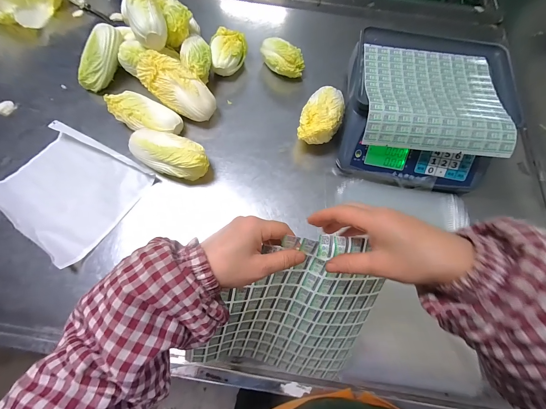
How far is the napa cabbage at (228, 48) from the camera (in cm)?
67.7
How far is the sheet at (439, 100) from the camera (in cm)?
52.3
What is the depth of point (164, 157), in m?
0.50
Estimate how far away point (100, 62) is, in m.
0.59
